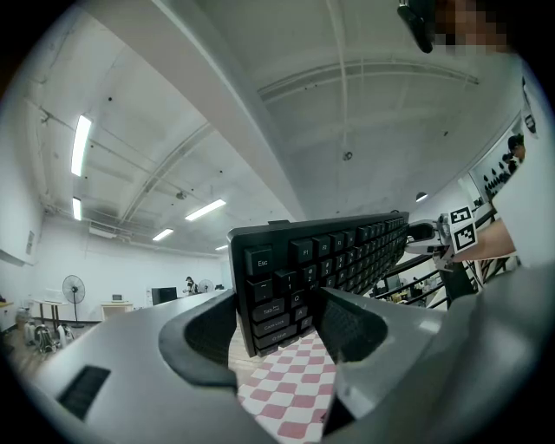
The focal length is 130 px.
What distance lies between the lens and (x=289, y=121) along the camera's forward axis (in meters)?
2.014

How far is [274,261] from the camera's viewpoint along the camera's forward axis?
0.084 meters

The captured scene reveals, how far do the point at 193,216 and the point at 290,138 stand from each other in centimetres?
282.8

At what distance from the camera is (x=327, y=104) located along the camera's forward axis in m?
1.757

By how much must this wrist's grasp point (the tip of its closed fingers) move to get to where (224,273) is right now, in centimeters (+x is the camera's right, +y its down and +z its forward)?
(-291.1, 268.9, 651.6)

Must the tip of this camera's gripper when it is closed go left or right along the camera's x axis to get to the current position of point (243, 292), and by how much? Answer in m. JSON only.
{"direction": "left", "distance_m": 0.030}

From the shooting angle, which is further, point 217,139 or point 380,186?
point 380,186

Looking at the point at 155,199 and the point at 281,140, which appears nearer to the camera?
the point at 281,140

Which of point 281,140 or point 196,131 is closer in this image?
point 196,131

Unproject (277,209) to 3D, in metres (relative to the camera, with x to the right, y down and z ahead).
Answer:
(-0.020, -0.555, 5.213)

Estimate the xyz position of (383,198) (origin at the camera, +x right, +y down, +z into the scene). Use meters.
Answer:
(4.567, -1.087, 4.722)

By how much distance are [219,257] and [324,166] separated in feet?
22.818

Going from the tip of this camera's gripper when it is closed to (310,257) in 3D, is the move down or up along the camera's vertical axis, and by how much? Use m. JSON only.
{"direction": "up", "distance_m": 0.029}

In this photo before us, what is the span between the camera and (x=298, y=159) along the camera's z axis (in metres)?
2.882

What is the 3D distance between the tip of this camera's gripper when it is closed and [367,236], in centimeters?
9.0

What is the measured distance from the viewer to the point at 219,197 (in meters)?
3.796

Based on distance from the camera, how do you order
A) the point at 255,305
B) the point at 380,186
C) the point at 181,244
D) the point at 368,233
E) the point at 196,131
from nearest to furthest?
the point at 255,305 → the point at 368,233 → the point at 196,131 → the point at 380,186 → the point at 181,244

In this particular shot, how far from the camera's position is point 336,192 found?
417.8cm

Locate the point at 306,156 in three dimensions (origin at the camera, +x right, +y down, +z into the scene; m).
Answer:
(0.668, -1.544, 2.807)

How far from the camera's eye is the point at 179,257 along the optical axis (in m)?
5.043

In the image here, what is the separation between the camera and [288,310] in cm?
8.8

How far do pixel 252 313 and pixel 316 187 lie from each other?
4132mm

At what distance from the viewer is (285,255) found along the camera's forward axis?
88mm

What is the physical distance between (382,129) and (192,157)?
4.228 metres

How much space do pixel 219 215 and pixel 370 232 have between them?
17.077 ft

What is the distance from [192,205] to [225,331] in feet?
15.306

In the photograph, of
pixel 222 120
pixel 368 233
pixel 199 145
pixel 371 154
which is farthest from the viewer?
pixel 371 154
